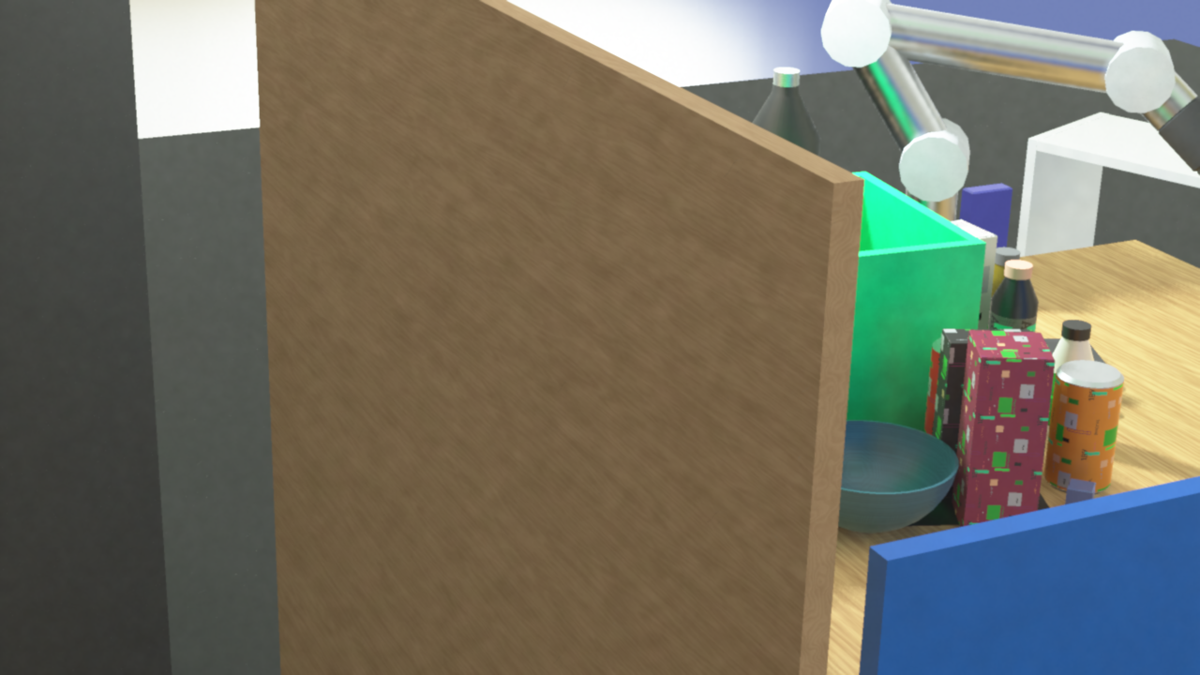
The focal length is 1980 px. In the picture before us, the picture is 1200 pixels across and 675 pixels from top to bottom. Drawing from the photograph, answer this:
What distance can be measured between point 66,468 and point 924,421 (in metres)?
1.44

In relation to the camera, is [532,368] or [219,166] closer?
[532,368]

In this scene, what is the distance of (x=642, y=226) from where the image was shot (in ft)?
4.32

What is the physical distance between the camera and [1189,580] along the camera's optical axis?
1.33m

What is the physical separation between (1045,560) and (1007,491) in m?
0.60

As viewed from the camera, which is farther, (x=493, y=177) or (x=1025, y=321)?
(x=1025, y=321)

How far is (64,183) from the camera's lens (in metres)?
2.80

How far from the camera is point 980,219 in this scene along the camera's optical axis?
16.389ft

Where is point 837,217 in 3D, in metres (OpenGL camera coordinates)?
(0.132, 0.067, -1.100)

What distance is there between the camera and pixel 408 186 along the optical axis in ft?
5.66

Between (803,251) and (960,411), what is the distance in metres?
0.83

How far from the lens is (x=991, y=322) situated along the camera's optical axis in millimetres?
2219

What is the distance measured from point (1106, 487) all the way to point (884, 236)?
382 mm

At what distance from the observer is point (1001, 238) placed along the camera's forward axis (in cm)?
504.7

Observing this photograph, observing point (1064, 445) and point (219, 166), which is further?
point (219, 166)

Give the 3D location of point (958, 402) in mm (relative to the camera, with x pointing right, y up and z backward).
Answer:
(348, -63, -1918)

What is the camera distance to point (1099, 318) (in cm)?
244.0

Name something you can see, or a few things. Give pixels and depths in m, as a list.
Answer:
- can [1084, 424]: 1.937 m
- box [1002, 425]: 1.836 m
